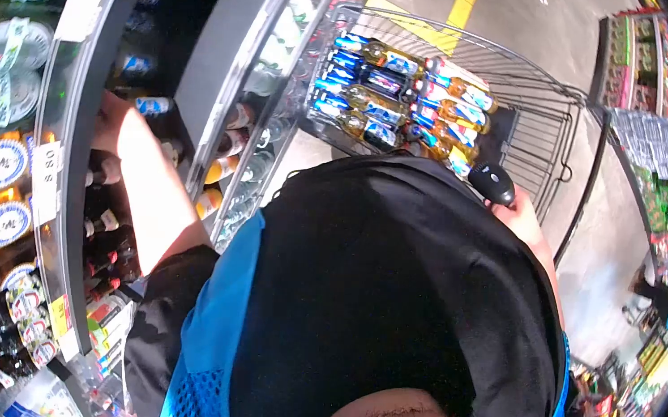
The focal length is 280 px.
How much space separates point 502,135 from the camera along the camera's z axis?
0.734 meters

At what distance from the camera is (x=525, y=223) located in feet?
1.268

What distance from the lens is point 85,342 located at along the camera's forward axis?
292mm

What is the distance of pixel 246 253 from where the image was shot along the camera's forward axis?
0.826 feet

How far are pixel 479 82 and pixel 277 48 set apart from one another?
67.5cm

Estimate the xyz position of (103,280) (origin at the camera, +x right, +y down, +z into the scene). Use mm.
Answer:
(-483, 160, 419)

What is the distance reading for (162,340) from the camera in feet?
0.565

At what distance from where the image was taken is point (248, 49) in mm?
462

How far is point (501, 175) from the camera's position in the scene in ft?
1.332

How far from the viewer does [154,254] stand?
0.331m

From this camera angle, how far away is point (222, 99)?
0.486 metres

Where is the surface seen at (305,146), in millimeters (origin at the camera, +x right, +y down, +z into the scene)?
(-141, -318, 1375)

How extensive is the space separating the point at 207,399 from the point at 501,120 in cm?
96.6

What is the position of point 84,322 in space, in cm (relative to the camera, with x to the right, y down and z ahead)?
(-39.5, 19.5, 27.8)

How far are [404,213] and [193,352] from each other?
0.814 feet

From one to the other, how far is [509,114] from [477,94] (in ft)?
0.413
